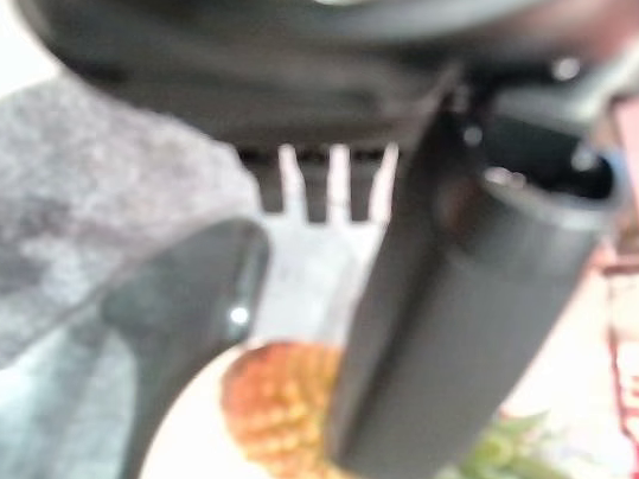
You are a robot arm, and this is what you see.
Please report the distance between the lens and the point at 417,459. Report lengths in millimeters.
The estimated depth of the point at 417,459 from the camera is 72mm.
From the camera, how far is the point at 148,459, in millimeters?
The point at 148,459 lies at roughly 208mm from the camera.
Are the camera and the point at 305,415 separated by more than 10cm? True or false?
true
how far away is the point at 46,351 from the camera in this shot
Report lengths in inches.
From the viewpoint of this photo, the point at 46,351 is 8.0in away.
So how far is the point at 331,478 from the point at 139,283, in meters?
A straight line from the point at 331,478 to the point at 139,283 would be 0.175m long.
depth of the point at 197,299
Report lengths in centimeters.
Looking through the camera, the point at 197,299 is about 26.8cm away.
